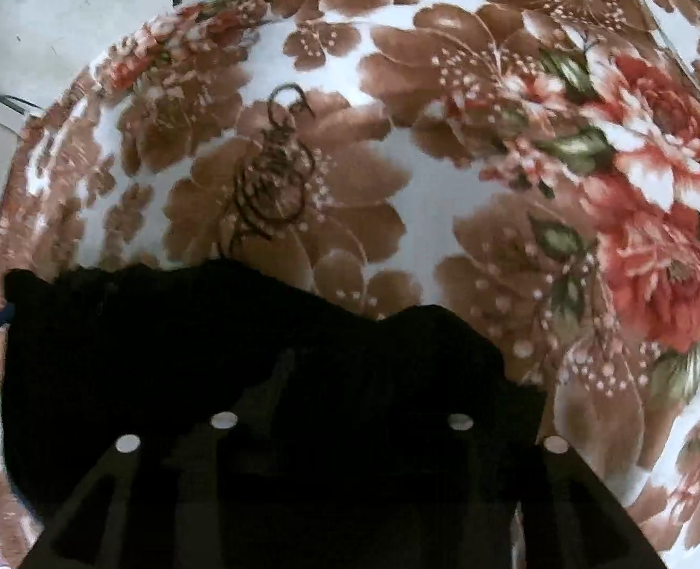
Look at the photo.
Question: Tell me the distance between the camera and the spot at pixel (x=552, y=169). Measure in meters.
Answer: 0.189 meters

Question: I need the actual distance from the spot at pixel (x=228, y=251) to the spot at pixel (x=199, y=216), not the on-screen one. Measure in meters.
Answer: 0.052 meters

Question: Between the spot at pixel (x=95, y=82) and the spot at pixel (x=364, y=19), which is nearer the lens?
Answer: the spot at pixel (x=364, y=19)

